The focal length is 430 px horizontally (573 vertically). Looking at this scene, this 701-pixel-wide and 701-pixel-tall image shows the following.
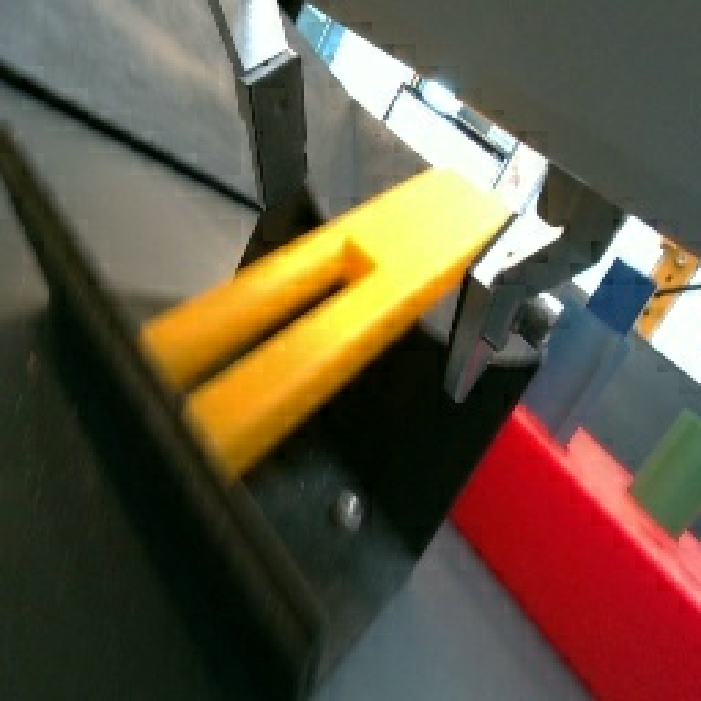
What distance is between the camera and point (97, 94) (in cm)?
28.1

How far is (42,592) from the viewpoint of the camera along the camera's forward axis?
7.8 centimetres

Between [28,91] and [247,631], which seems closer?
[247,631]

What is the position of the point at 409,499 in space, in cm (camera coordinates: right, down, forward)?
(2.4, 4.0, 15.3)

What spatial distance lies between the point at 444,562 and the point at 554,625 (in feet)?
0.182

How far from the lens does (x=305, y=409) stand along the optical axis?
0.386 ft

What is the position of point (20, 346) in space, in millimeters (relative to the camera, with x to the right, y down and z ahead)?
(-88, -1, 116)

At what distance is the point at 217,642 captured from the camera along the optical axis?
0.093 meters

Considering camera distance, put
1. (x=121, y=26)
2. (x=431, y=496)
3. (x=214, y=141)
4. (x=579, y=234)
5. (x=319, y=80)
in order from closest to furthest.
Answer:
(x=579, y=234), (x=431, y=496), (x=121, y=26), (x=214, y=141), (x=319, y=80)

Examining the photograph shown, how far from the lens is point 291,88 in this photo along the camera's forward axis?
0.140 metres

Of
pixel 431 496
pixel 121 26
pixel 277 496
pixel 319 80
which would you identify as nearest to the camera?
pixel 277 496

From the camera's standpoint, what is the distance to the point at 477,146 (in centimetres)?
235.0

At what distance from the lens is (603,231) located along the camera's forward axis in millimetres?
86

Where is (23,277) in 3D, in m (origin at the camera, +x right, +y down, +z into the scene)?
(-0.102, -0.017, 0.136)

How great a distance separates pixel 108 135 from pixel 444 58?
298 mm

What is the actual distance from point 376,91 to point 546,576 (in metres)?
3.712

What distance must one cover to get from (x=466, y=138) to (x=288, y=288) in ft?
8.208

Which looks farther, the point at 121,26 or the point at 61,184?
the point at 121,26

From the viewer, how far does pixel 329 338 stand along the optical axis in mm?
128

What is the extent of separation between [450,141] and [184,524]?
2.569 meters

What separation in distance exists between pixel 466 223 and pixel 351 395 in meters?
0.068

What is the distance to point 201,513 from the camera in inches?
2.58

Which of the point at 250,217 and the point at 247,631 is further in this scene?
the point at 250,217
